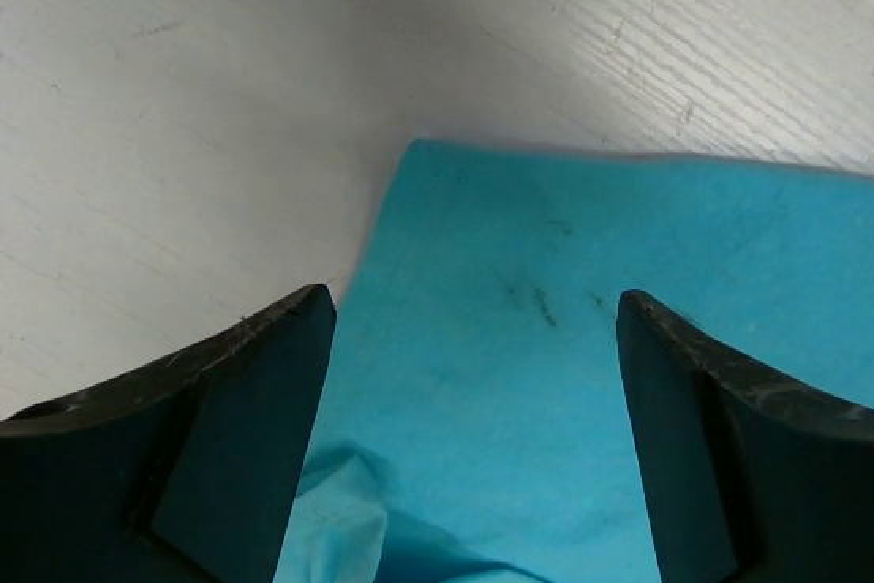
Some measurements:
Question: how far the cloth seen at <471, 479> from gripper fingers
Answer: The gap is 114 mm.

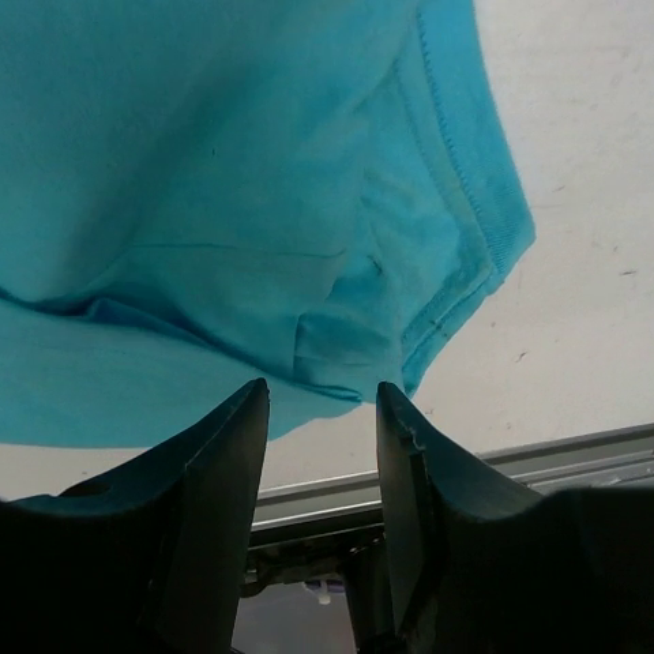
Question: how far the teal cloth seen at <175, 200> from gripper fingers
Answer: The gap is 64 mm.

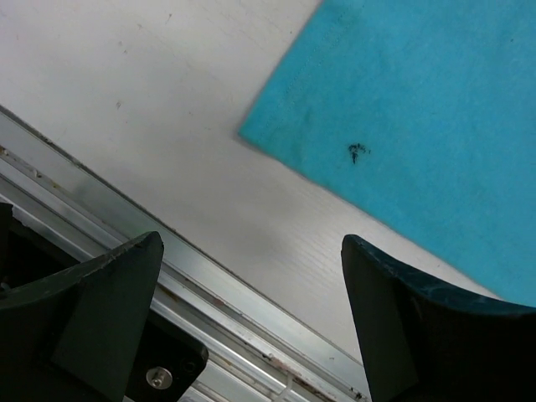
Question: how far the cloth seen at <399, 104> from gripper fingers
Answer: The gap is 118 mm.

